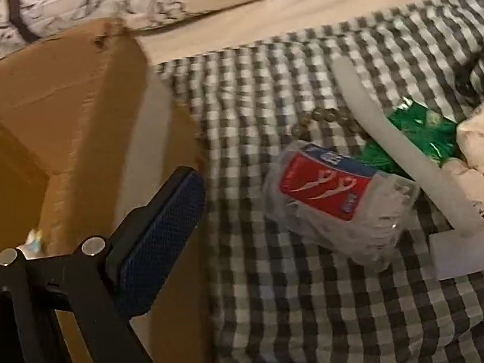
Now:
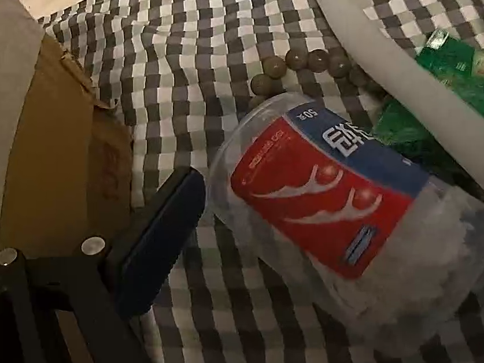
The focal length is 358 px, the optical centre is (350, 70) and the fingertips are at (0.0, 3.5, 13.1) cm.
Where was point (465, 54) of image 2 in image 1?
[422, 112]
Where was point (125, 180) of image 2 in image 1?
[206, 182]
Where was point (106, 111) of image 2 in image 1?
[198, 139]
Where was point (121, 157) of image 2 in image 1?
[205, 168]
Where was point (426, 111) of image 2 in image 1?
[390, 148]
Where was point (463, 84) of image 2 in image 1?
[416, 131]
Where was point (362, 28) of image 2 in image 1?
[359, 94]
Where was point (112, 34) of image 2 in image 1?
[192, 90]
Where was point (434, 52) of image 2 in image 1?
[402, 111]
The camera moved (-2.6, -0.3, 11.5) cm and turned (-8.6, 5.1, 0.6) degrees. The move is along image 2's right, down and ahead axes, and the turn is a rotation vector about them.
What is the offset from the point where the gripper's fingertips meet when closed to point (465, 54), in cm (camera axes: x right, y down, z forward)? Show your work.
Match in image 1: (422, 112)
Lens distortion: small
With the camera's turn undone = (422, 112) rotated by (8.6, -5.1, -0.6) degrees = (389, 57)
Parallax in x = 389 - 465 = -76 px
Pixels from centre = 389 - 350 = 39 px
Depth = (focal length · move right - pixels from centre · move ahead) / parallax = (358 · (-2.6) - 39 · 11.5) / (-76) = (-930.8 - 448.5) / (-76) = -1379.3 / (-76) = 18.1 cm
Right of the camera ≈ 6.1 cm
Down from the camera ≈ -0.9 cm
Offset = (right, down, depth) - fingertips = (6.1, -0.9, 18.1) - (0.0, 3.5, 13.1) = (6.1, -4.4, 5.0) cm
Between the fingers? no
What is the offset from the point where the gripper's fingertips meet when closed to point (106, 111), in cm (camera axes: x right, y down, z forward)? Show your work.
Match in image 1: (198, 139)
Lens distortion: too large to triangulate
Depth ≈ 14.3 cm
Right of the camera ≈ -11.8 cm
Down from the camera ≈ 2.0 cm
Offset = (right, down, depth) - fingertips = (-11.8, 2.0, 14.3) - (0.0, 3.5, 13.1) = (-11.8, -1.5, 1.2) cm
Between the fingers? no
